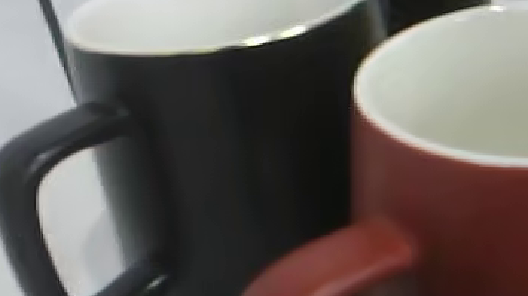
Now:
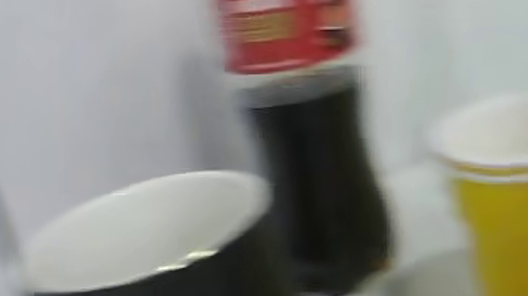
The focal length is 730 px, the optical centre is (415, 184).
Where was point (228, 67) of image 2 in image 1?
out of view
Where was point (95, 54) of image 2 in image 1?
out of view
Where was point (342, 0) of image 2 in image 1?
out of view
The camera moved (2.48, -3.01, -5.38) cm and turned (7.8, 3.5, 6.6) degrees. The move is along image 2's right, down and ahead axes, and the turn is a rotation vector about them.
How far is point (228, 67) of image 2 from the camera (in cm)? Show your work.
Same point in image 1: out of view, so can't triangulate
Depth: about 31.5 cm
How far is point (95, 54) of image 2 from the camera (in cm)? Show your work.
Same point in image 1: out of view, so can't triangulate
Depth: about 35.9 cm
